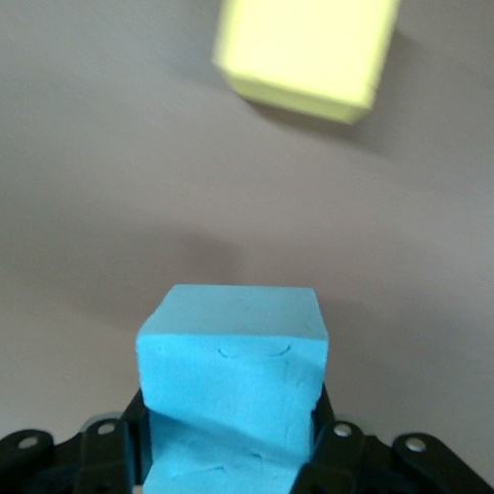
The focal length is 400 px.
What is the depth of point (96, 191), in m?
0.25
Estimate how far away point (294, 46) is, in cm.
16.7
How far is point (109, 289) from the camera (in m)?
0.26
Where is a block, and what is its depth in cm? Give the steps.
Pixel: (233, 357)
Opposite edges: (142, 389), (320, 389)
Size in pixels = 320 − 142 = 178 px
Real size ≈ 5.5 cm
Distance from the camera = focal length × real size ÷ size in pixels = 400 × 5.5 ÷ 178 = 12.4 cm
